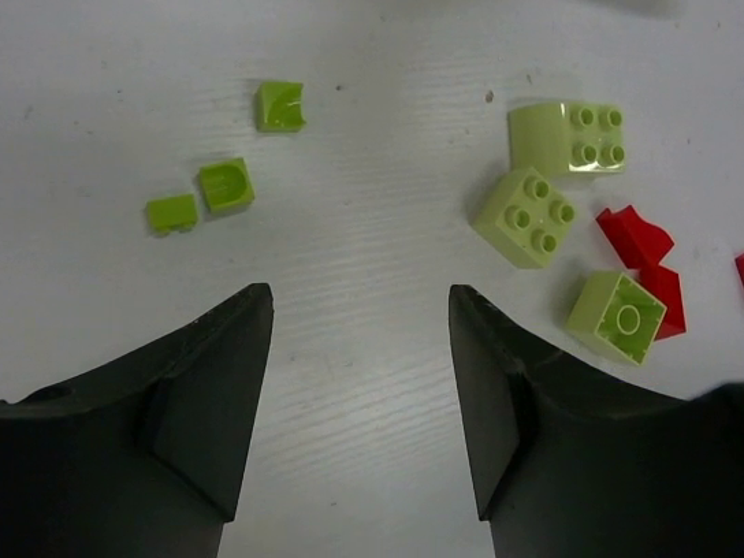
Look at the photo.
<question>If a crop box centered on the lime green lego brick at (557, 137) were slid until it was centered on the curved lime brick at (226, 182), would it slide left or right?
Options: left | right</question>
<answer>left</answer>
<question>Moving leftward in the image from the curved lime brick at (226, 182), is the gripper heading away from or toward the lime green lego brick at (557, 137)?
Options: away from | toward</question>
<answer>away from</answer>
